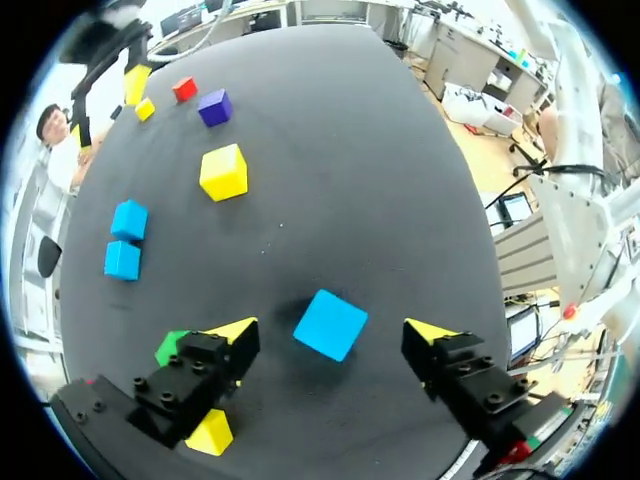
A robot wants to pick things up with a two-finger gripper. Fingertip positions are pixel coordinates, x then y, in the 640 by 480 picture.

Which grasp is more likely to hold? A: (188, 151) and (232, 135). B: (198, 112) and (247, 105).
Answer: B

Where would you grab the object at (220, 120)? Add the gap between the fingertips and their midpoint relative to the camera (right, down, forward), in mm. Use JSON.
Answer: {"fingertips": [[198, 120], [238, 106]], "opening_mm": 56, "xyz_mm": [-132, -155, 187]}

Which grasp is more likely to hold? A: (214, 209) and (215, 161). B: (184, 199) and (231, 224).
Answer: A

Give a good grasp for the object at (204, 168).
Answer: [[196, 206], [250, 147]]

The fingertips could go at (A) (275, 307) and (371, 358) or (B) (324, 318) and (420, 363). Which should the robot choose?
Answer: A

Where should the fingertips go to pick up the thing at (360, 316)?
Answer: [[294, 302], [366, 340]]

